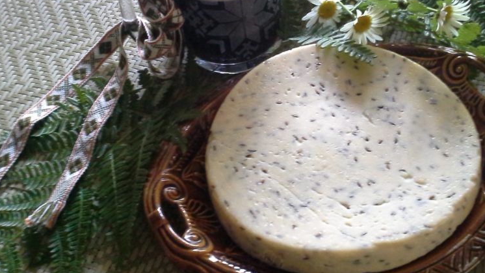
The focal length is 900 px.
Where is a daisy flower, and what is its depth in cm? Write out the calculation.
Position in the image: (366, 26)
Edges: (346, 36), (383, 16)
Size in the image = sqrt((383 - 346)^2 + (36 - 16)^2) = 42 px
Real size: about 3.4 cm
Distance from the camera = focal length * real size / size in the image = 900 * 3.4 / 42 = 72.9 cm
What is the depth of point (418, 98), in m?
0.68
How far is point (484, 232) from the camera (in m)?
0.63
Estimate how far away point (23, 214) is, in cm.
69.2
